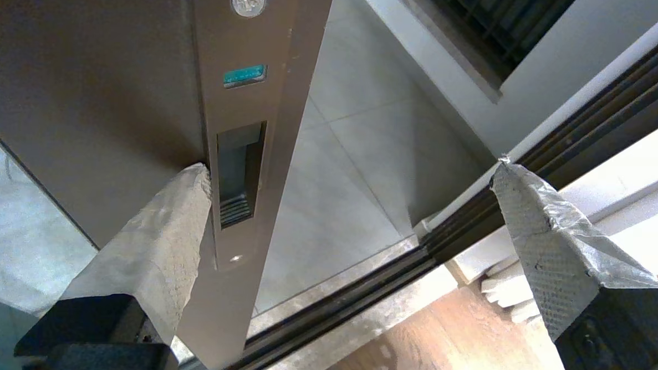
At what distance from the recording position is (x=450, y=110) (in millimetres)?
1699

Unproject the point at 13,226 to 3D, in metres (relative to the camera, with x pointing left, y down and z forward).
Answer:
(0.933, 0.122, 1.031)

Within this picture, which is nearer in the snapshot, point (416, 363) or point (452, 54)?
point (416, 363)

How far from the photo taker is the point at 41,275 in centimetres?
99.8

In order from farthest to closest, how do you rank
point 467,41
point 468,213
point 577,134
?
point 467,41 → point 468,213 → point 577,134

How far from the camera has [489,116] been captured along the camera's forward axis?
5.057ft

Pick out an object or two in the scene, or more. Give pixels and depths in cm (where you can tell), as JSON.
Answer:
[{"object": "slim handle plate", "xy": [239, 155]}, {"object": "floor track", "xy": [356, 299], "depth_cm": 118.7}]

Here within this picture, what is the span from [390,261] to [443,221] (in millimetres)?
238

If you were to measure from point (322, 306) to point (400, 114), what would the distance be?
0.93m

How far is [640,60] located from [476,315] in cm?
90.3

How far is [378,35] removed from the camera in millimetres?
1857

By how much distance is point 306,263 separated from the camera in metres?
1.23

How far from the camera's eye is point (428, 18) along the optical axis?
157.0 cm

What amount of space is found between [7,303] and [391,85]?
160.8cm

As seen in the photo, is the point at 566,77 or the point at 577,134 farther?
the point at 566,77

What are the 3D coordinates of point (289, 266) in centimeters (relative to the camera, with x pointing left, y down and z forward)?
(13.8, 27.3, 121.1)

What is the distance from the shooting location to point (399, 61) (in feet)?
5.93

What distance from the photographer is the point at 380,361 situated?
1.10 m
